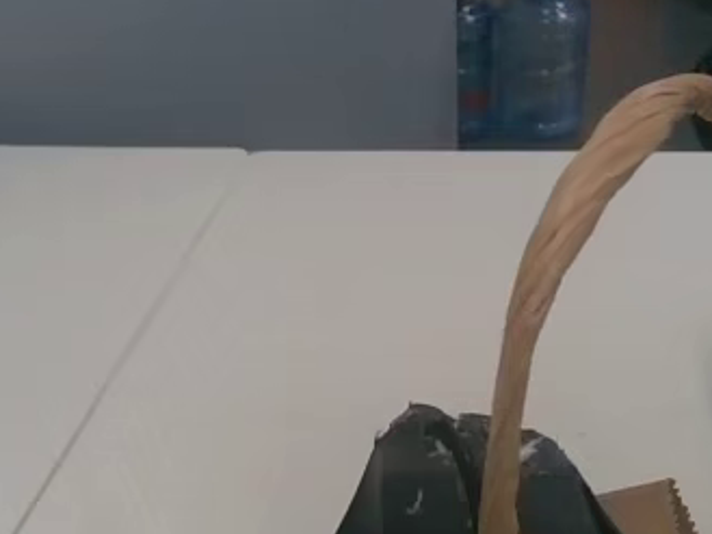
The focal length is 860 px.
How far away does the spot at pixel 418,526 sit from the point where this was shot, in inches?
about 2.6in
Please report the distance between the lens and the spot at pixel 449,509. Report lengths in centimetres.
about 6.7cm
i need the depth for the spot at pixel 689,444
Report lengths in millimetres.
about 365mm
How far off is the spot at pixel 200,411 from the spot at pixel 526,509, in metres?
about 0.369m
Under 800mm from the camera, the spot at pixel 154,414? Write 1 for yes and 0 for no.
1
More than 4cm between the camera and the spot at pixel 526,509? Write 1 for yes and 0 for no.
1
